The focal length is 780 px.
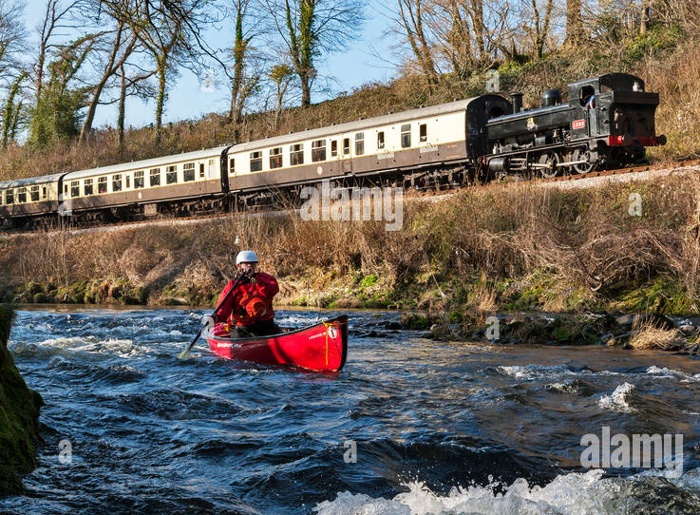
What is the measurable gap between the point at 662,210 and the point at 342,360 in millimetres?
8011

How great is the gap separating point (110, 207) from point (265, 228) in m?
11.8

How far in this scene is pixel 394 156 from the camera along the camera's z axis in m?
22.0

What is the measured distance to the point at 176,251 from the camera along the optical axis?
956 inches

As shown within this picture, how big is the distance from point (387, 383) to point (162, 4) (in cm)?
492

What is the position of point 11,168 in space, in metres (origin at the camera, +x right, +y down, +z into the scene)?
(-18.39, -4.83, 42.36)

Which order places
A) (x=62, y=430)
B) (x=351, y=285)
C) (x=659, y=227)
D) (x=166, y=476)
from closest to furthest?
(x=166, y=476) < (x=62, y=430) < (x=659, y=227) < (x=351, y=285)

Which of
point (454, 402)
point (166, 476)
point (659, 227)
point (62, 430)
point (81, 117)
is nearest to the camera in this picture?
point (166, 476)

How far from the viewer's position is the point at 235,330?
35.7 ft

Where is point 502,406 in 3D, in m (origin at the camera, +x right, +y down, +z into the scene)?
(1.52, 1.48, 7.78)

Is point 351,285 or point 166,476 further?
point 351,285

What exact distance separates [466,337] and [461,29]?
837 inches

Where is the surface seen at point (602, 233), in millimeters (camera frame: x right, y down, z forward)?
(4771, -459, 14707)

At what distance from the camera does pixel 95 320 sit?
17650mm

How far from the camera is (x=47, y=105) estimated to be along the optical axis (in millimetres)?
43074

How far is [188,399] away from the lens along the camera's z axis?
27.6 feet

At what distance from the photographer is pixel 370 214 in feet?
63.2

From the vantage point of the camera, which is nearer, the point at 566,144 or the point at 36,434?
the point at 36,434

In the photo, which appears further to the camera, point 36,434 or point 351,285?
point 351,285

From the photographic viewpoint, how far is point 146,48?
7917mm

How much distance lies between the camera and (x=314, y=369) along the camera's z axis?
9.94 meters

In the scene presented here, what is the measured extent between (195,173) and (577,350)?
19.0 metres

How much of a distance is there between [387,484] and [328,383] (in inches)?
164
